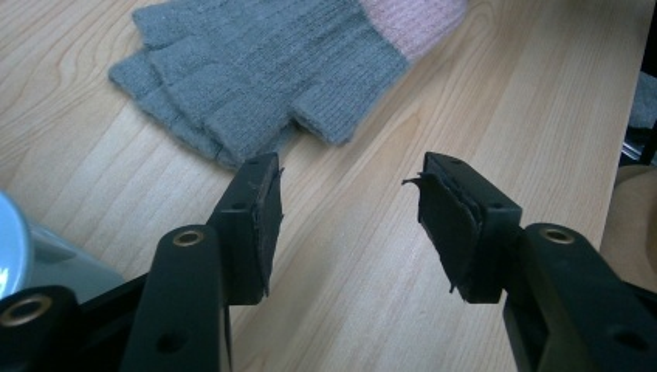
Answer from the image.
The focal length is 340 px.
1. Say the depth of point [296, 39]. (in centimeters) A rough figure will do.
16 centimeters
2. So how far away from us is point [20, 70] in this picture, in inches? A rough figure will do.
6 inches
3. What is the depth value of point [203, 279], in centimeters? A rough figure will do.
6 centimeters
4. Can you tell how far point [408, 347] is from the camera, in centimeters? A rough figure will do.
14 centimeters
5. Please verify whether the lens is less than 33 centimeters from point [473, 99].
Yes
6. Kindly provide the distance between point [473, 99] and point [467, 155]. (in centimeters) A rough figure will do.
4 centimeters
